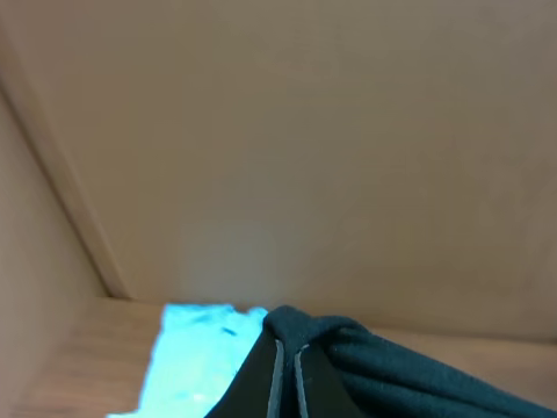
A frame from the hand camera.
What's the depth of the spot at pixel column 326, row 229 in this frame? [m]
approx. 0.648 metres
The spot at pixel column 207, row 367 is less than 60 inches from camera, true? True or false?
true
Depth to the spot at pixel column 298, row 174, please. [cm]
approx. 57.8 centimetres
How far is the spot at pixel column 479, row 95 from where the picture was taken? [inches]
approx. 18.2 inches
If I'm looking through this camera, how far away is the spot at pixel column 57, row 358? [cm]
approx. 77.4 centimetres
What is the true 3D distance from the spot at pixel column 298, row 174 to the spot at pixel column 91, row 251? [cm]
approx. 50.9 centimetres
